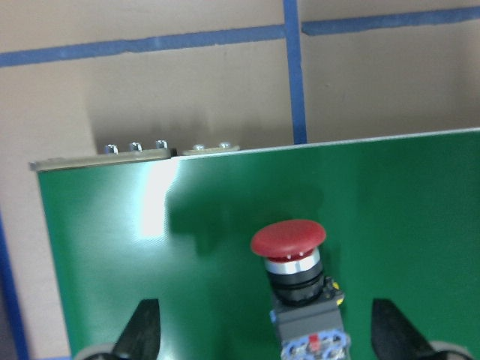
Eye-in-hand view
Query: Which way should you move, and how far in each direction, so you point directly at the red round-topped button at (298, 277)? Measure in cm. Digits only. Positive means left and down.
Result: (-1.8, -0.2)
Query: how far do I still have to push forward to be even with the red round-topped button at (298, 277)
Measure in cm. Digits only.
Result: 3.1
